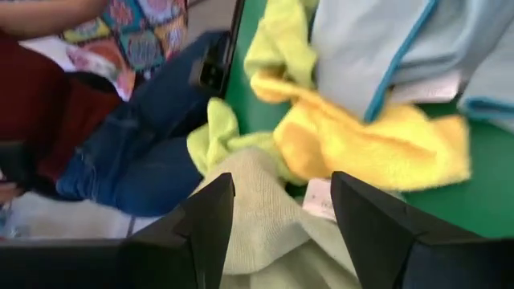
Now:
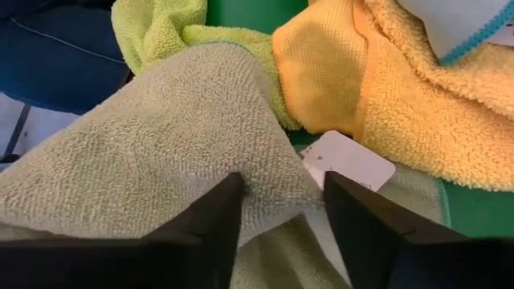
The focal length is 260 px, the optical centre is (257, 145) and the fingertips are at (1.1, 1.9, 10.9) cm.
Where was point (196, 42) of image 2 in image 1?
[234, 148]
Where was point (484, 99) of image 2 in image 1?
[394, 137]
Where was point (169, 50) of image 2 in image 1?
[221, 158]
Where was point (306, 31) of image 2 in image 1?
[288, 128]
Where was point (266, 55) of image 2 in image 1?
[271, 147]
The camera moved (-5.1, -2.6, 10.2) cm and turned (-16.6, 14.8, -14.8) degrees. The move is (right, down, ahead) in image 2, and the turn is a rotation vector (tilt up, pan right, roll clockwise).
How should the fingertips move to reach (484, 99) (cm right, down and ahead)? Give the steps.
Match in image 1: (394, 137)
Lens distortion: small
With the camera's turn undone = (394, 137) rotated by (16.6, -14.8, 14.8) degrees = (327, 89)
Disparity in x = 327 - 484 = -157 px
Pixels from centre = 327 - 257 = 70 px
Depth = (focal length * move right - pixels from centre * move ahead) / disparity = (260 * (-5.1) - 70 * 10.2) / (-157) = (-1326 - 714) / (-157) = -2040 / (-157) = 13.0 cm
Right of the camera ~ 11.5 cm
Down from the camera ~ -2.3 cm
Offset = (right, down, depth) - fingertips = (11.5, -2.3, 13.0) - (1.1, 1.9, 10.9) = (10.4, -4.2, 2.1) cm
Between the fingers? no
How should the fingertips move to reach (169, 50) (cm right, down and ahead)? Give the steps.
Match in image 1: (221, 158)
Lens distortion: small
With the camera's turn undone = (221, 158) rotated by (16.6, -14.8, 14.8) degrees = (154, 60)
Disparity in x = 154 - 169 = -15 px
Pixels from centre = 154 - 257 = -103 px
Depth = (focal length * move right - pixels from centre * move ahead) / disparity = (260 * (-5.1) - (-103) * 10.2) / (-15) = (-1326 - (-1050.6)) / (-15) = -275.4 / (-15) = 18.4 cm
Right of the camera = (x - centre x) * depth / focal length = (169 - 257) * 18.4 / 260 = -6.2 cm
Down from the camera = (y - centre y) * depth / focal length = (50 - 145) * 18.4 / 260 = -6.7 cm
Offset = (right, down, depth) - fingertips = (-6.2, -6.7, 18.4) - (1.1, 1.9, 10.9) = (-7.3, -8.6, 7.5) cm
Between the fingers? no
